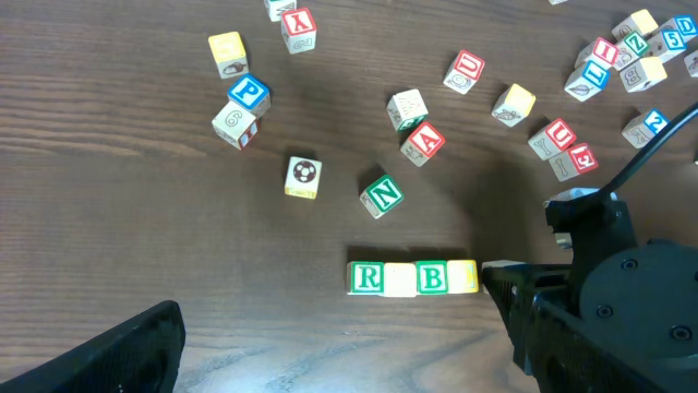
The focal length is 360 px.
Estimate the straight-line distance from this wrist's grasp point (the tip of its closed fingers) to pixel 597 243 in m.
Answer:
0.211

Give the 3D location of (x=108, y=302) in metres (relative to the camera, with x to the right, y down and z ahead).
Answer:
(-0.211, 0.092, 0.305)

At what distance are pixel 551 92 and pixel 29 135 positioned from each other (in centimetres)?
56.4

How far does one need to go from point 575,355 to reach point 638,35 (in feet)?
1.777

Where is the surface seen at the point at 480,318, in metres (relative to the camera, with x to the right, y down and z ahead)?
(0.130, 0.122, 0.354)

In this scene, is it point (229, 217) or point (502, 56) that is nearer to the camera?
point (229, 217)

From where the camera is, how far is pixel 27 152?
32.4 cm

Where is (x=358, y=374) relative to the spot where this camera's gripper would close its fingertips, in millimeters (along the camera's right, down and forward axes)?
(8, 129, 228)

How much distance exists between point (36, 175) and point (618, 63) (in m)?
0.665

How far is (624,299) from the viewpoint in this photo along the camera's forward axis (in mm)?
164

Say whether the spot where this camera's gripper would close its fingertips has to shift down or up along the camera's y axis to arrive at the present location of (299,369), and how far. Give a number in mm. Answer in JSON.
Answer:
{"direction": "down", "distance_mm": 121}

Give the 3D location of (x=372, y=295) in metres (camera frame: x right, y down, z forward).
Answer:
(0.021, 0.095, 0.342)

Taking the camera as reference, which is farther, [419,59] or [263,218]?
[419,59]

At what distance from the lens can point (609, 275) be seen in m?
0.176

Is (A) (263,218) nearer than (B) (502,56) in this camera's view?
Yes

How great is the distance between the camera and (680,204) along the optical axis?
1.402 feet

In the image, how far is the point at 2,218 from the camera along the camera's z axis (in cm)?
30.7

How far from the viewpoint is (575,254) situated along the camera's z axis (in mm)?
239

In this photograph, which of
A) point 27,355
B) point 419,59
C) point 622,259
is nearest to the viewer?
point 622,259

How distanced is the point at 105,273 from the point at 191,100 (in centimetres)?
18.1

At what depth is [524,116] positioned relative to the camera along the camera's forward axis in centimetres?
38.8

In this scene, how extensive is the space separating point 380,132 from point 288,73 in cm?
11.9

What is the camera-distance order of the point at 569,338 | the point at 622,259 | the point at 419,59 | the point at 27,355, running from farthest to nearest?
the point at 419,59
the point at 27,355
the point at 622,259
the point at 569,338

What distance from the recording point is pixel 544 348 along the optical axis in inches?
3.31

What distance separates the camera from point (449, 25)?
0.437 m

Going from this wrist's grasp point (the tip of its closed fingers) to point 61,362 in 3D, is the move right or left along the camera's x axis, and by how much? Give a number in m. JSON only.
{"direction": "left", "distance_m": 0.051}

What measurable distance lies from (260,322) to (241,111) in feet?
0.642
